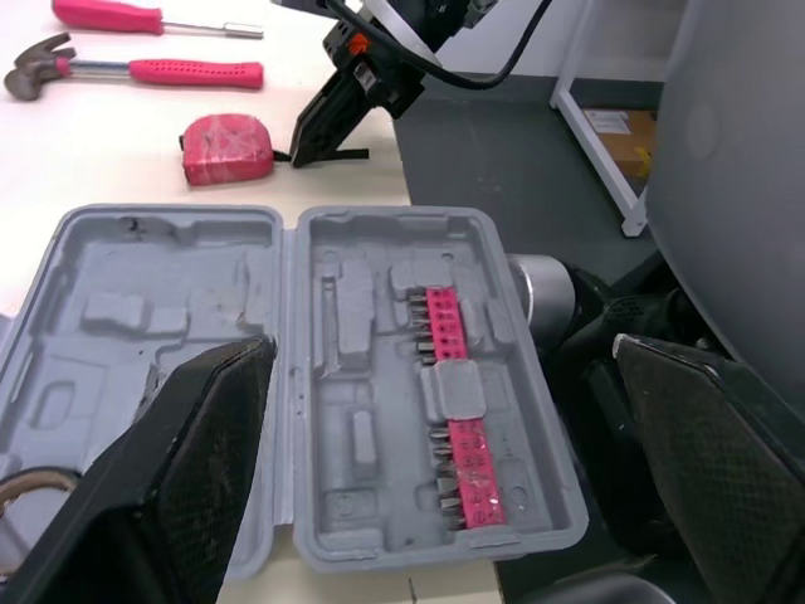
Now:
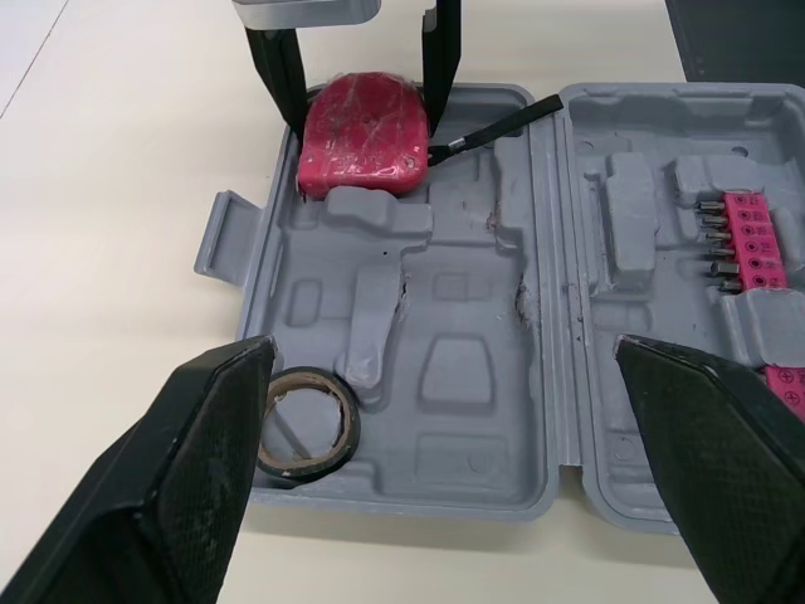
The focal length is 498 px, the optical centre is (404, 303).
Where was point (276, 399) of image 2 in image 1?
[6, 503]
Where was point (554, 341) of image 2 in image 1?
[279, 417]
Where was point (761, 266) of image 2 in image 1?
[448, 343]
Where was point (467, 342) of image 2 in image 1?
hidden
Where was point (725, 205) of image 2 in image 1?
[426, 298]
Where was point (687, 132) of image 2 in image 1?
[409, 242]
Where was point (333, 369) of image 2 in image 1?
[74, 465]
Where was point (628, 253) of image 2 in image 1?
[348, 339]
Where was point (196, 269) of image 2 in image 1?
out of view
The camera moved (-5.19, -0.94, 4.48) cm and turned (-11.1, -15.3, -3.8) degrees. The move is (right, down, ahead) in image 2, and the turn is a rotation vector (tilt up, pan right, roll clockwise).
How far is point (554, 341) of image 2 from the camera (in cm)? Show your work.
Same point in image 1: (279, 417)
Lens distortion: small
Corrected for the turn = (279, 417) rotated by (11.1, 15.3, 3.8) degrees = (412, 312)
Disparity in x = 412 - 554 = -142 px
Pixels from centre = 412 - 404 = 8 px
Depth = (focal length * move right - pixels from centre * move ahead) / disparity = (498 * (-5.19) - 8 * 4.48) / (-142) = (-2584.62 - 35.84) / (-142) = -2620.46 / (-142) = 18.5 cm
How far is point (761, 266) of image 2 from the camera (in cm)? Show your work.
Same point in image 1: (448, 343)
Lens distortion: small
Corrected for the turn = (448, 343) rotated by (11.1, 15.3, 3.8) degrees = (590, 253)
Disparity in x = 590 - 761 = -171 px
Pixels from centre = 590 - 404 = 186 px
Depth = (focal length * move right - pixels from centre * move ahead) / disparity = (498 * (-5.19) - 186 * 4.48) / (-171) = (-2584.62 - 833.28) / (-171) = -3417.9 / (-171) = 20.0 cm
